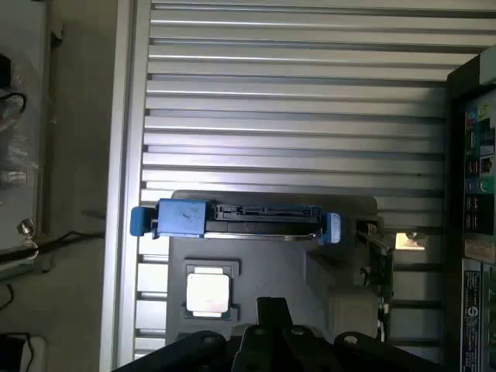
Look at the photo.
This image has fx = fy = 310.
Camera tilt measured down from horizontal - 86°
